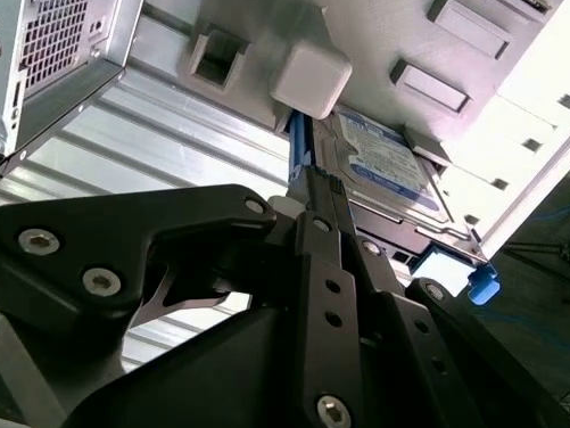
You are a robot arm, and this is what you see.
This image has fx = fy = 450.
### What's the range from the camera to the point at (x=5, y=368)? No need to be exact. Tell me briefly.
Estimated at 75 mm.

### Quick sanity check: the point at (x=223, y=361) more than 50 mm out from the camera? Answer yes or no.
yes

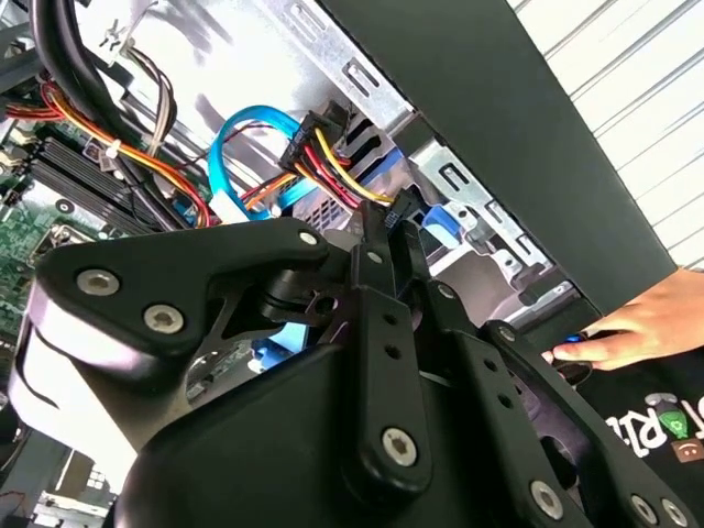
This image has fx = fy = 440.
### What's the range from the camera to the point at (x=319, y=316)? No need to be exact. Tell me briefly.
Estimated at 115 mm.

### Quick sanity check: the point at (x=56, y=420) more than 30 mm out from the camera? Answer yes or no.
yes

